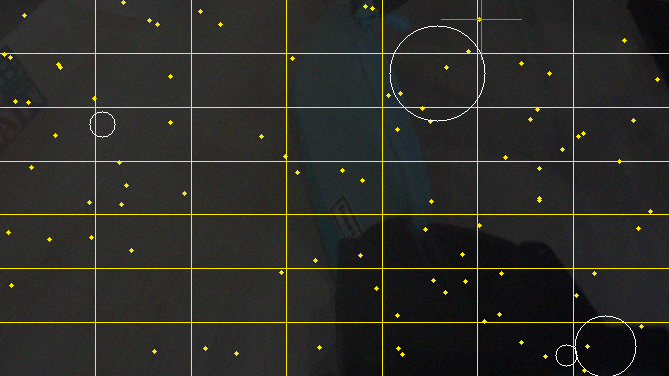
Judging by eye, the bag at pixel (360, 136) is 9 inches from the camera.
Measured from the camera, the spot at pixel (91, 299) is 10 inches away.
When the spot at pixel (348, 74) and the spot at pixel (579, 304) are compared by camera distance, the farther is the spot at pixel (348, 74).
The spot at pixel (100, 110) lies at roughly 13 inches from the camera.
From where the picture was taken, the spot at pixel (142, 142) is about 13 inches away.
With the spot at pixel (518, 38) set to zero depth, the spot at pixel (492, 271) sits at -12 inches.
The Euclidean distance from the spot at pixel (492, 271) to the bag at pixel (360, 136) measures 4 inches.
